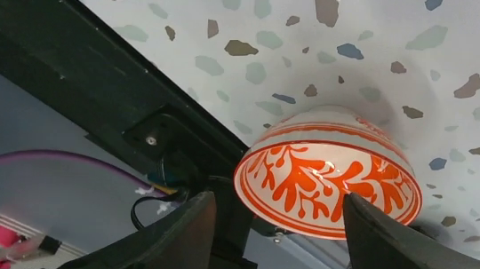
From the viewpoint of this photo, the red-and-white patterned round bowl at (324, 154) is 0.259 m away.
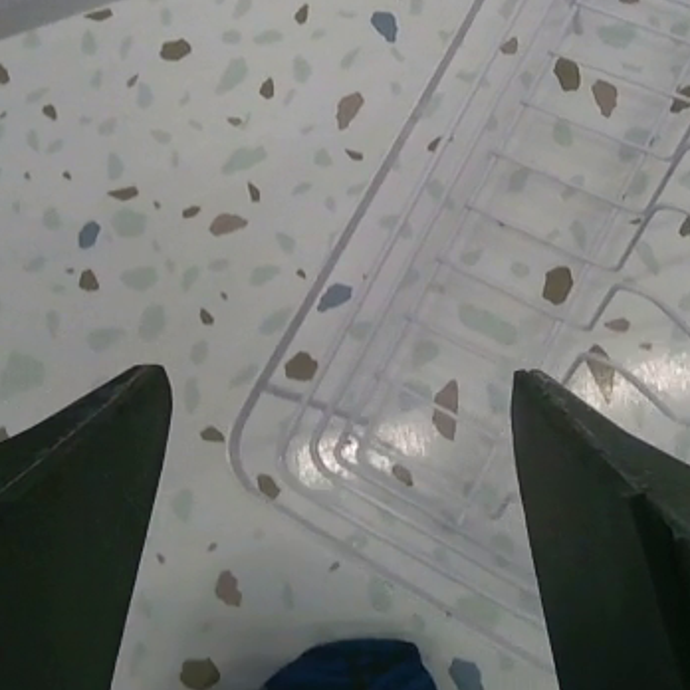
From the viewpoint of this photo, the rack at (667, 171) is 0.373 m away.
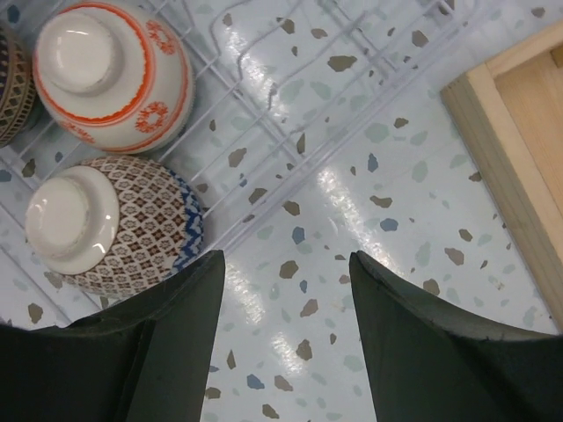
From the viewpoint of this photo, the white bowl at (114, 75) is 0.212 m away.
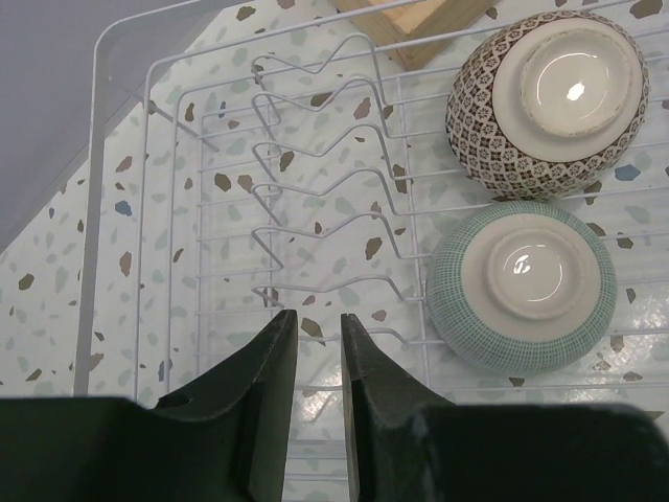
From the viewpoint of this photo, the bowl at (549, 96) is 0.210 m away.
